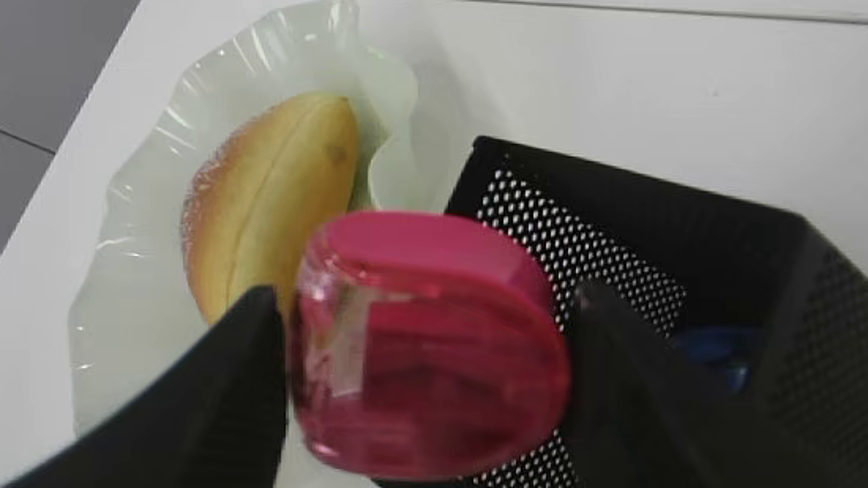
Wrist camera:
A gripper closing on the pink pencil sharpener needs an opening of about 4cm.
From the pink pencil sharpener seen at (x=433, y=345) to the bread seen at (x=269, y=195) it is 23cm.
